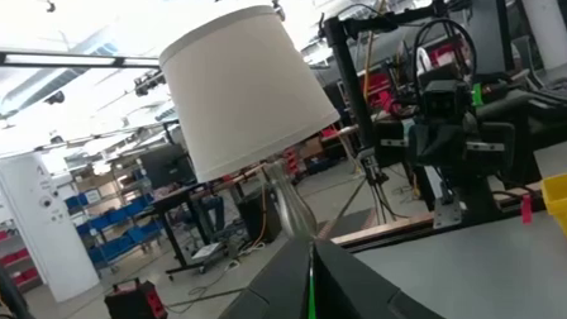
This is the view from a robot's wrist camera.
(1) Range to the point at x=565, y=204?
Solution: Approximately 52.2 centimeters.
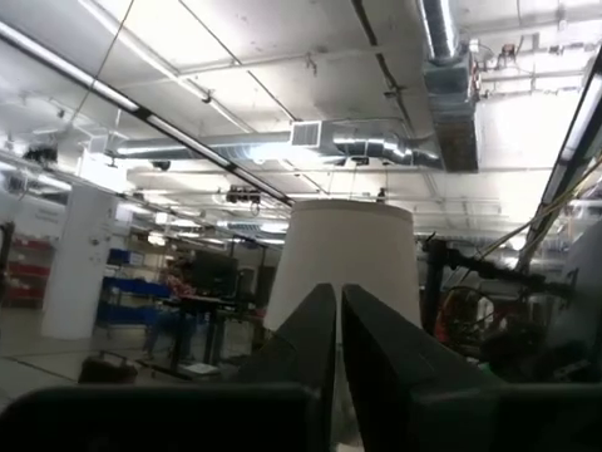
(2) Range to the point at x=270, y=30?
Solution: Approximately 316.0 centimeters.
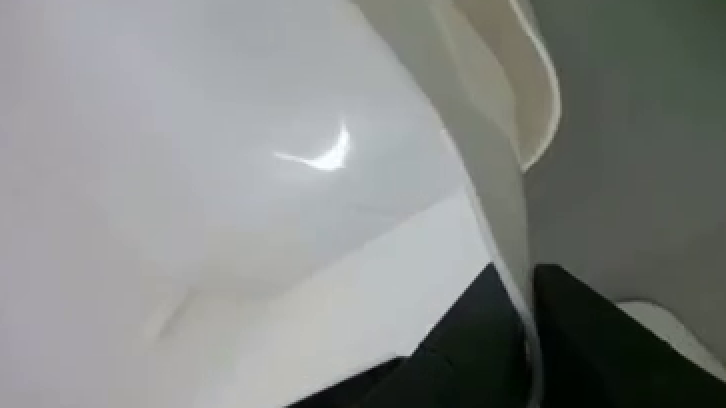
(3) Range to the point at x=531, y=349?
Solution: Approximately 8.9 centimeters.
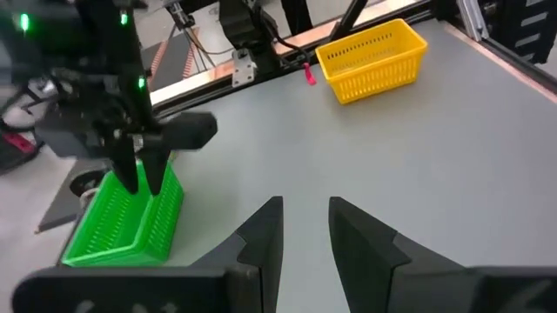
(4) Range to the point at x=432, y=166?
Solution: Approximately 35.1 centimeters.
